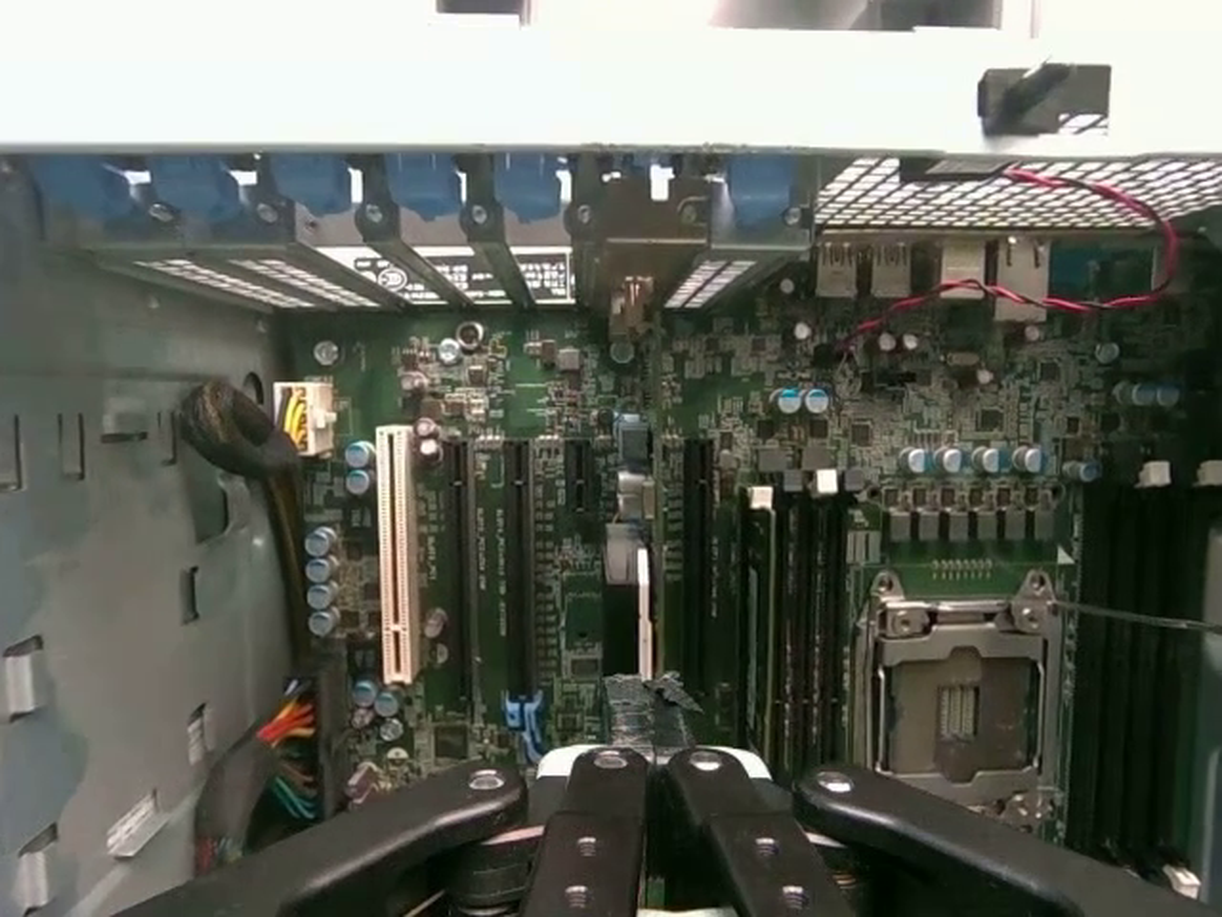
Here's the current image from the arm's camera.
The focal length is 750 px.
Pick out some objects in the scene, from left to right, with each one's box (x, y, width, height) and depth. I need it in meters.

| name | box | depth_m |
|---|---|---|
| blue plastic clip | [29, 155, 107, 67] | 0.135 |
| blue plastic clip | [149, 157, 92, 67] | 0.132 |
| black cable bundle | [179, 380, 130, 283] | 0.193 |
| blue plastic clip | [269, 155, 84, 61] | 0.134 |
| blue capacitor | [344, 441, 32, 29] | 0.250 |
| blue capacitor | [344, 470, 30, 27] | 0.251 |
| blue capacitor | [351, 678, 27, 31] | 0.256 |
| white PCI slot | [376, 426, 46, 258] | 0.245 |
| blue plastic clip | [384, 155, 78, 67] | 0.133 |
| black memory slot | [443, 441, 34, 264] | 0.252 |
| blue plastic clip | [495, 155, 66, 69] | 0.135 |
| black memory slot | [502, 439, 35, 258] | 0.254 |
| blue plastic clip | [504, 692, 42, 70] | 0.256 |
| black memory slot | [682, 439, 32, 254] | 0.255 |
| blue plastic clip | [726, 155, 68, 72] | 0.136 |
| blue capacitor | [804, 388, 27, 27] | 0.252 |
| black memory slot | [806, 499, 42, 267] | 0.264 |
| black memory slot | [1067, 483, 50, 371] | 0.265 |
| black memory slot | [1121, 489, 51, 376] | 0.271 |

